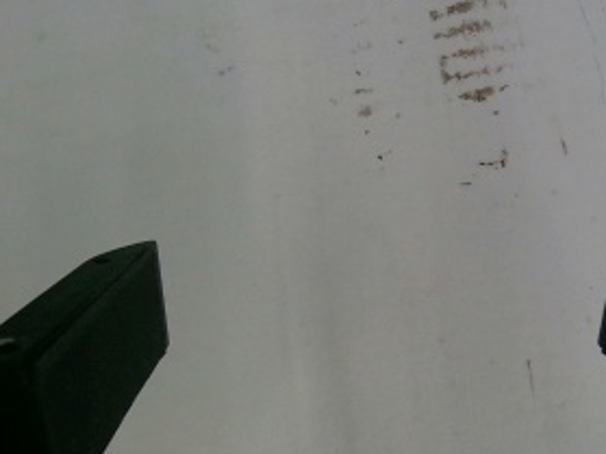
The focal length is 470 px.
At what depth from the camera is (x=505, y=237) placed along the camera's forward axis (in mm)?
208

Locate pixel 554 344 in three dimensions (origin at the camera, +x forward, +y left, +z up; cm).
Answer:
(20.1, -11.2, -5.2)

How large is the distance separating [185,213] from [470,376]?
0.145 m

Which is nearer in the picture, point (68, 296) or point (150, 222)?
point (68, 296)

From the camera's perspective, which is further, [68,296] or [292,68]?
[292,68]

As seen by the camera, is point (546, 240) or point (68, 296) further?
point (546, 240)

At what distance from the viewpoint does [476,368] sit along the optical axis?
201 mm

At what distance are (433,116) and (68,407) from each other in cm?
19.3

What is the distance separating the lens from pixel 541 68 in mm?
219

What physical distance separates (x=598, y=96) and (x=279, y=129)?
0.504ft

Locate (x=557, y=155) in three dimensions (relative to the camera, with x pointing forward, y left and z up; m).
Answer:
(0.213, -0.119, 0.034)

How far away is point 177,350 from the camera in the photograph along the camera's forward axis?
0.207 m

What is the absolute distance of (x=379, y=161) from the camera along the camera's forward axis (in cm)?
21.5

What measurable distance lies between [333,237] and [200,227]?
0.194 feet

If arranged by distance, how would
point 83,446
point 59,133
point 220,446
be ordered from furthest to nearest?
1. point 59,133
2. point 220,446
3. point 83,446

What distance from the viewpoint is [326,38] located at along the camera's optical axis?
0.736 ft

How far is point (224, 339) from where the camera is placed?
20.7 centimetres

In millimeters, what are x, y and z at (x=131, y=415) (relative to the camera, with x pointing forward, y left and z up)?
(204, 72, -80)

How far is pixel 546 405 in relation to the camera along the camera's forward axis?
0.198m

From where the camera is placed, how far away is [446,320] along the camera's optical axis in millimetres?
204

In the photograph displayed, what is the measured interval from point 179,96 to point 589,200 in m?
0.196

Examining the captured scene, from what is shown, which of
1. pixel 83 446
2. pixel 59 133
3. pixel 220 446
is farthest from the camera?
pixel 59 133

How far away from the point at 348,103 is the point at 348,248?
2.68 inches
